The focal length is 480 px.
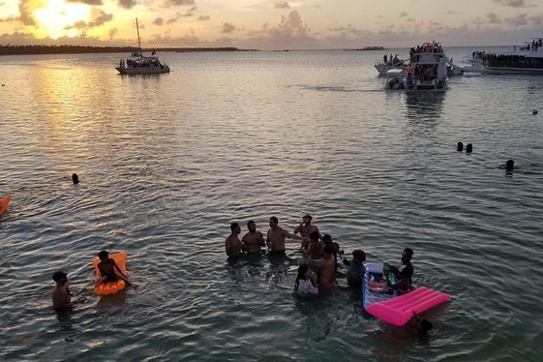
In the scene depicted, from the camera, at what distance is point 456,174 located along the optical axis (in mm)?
26947

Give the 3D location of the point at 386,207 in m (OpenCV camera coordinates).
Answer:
(5.34, 1.23, 21.98)

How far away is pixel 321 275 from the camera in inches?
560

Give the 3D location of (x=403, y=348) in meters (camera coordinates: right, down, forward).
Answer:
(3.22, 4.11, 11.53)

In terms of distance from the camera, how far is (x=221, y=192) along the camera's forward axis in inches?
989

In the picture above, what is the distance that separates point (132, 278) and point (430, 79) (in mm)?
62942

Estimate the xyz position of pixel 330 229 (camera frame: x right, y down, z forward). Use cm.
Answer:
(243, 201, 1959)

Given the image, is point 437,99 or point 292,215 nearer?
point 292,215

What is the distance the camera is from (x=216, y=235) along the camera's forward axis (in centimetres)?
1934

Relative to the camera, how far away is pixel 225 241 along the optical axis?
18588 millimetres

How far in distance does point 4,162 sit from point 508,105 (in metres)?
51.4

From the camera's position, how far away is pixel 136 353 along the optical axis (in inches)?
466

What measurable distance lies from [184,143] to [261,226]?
65.0ft

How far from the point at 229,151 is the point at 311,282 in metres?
22.0

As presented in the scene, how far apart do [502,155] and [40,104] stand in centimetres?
6008

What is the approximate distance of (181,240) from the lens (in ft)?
62.0

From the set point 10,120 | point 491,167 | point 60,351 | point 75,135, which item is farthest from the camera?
point 10,120

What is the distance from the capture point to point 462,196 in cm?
2299

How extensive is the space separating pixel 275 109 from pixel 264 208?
37061mm

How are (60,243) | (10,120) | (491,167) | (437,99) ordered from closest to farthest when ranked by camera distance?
(60,243), (491,167), (10,120), (437,99)

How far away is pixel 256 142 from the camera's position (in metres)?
38.1

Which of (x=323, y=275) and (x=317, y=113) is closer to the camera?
(x=323, y=275)

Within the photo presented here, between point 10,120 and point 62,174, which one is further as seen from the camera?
point 10,120
